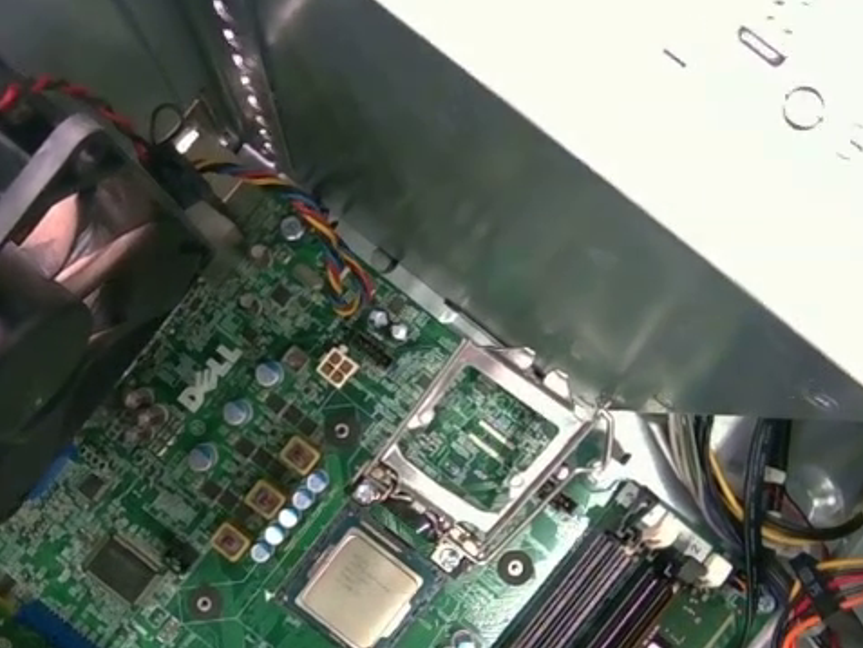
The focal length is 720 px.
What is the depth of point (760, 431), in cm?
22.7
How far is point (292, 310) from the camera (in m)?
0.244
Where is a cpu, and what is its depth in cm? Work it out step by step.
Position in the image: (364, 590)
Endpoints: (328, 630), (395, 549)
Size in pixels = √((395 - 328)² + (630 - 549)²) = 105 px
Actual size ≈ 3.5 cm
Depth = focal length · actual size / size in pixels = 720 · 3.5 / 105 = 24.0 cm
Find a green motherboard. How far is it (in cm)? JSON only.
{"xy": [170, 498], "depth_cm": 24.3}
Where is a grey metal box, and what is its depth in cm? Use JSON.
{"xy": [596, 174], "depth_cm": 10.3}
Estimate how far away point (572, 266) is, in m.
0.141
